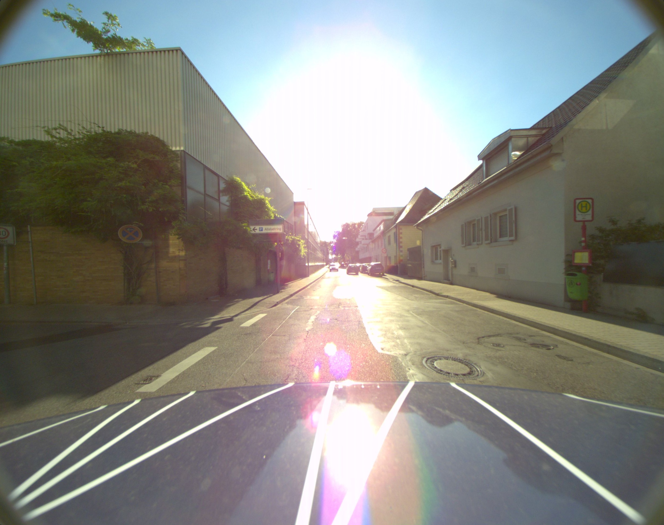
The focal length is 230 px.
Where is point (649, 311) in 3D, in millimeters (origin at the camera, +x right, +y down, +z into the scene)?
(6886, 998, 5075)

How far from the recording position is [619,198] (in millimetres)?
6824

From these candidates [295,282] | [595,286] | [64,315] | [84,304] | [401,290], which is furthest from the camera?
[295,282]

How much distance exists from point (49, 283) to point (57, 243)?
149 centimetres

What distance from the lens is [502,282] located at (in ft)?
30.7

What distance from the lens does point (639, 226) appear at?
5.60 meters

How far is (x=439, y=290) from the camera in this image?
39.8 ft

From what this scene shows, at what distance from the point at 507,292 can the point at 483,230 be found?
298cm

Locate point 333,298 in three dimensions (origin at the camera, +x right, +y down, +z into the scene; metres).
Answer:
(0.02, 1.59, 11.33)

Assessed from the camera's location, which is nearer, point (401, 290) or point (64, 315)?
point (64, 315)

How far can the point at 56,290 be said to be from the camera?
847 cm

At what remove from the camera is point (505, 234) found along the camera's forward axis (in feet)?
31.2

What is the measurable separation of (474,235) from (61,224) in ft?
55.6

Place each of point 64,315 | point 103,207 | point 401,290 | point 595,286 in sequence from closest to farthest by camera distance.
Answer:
point 595,286 → point 103,207 → point 64,315 → point 401,290

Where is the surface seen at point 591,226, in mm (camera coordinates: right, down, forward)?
(7438, -1114, 6730)

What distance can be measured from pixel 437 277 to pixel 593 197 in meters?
10.1

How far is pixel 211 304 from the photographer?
360 inches

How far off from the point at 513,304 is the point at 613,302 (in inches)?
91.5

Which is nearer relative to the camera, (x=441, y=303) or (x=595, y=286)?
(x=595, y=286)

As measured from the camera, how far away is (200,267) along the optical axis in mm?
9095

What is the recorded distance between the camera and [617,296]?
5.69m

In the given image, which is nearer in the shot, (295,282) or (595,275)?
(595,275)

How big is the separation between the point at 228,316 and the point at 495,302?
936 cm
